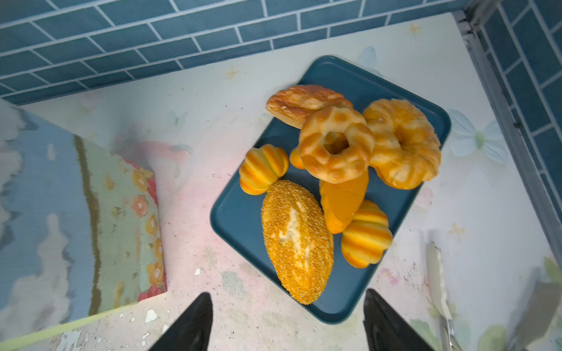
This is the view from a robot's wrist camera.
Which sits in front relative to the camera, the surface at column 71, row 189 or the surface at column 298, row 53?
The surface at column 71, row 189 is the nearer one.
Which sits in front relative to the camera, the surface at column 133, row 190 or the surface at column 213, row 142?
The surface at column 133, row 190 is the nearer one.
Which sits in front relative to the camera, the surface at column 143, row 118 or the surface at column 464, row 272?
The surface at column 464, row 272 is the nearer one.
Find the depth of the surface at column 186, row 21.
It's 39.8 cm away.
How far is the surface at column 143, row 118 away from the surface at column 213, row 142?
Looks like 17.4 cm.
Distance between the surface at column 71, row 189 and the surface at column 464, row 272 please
Just about 52.6 cm.
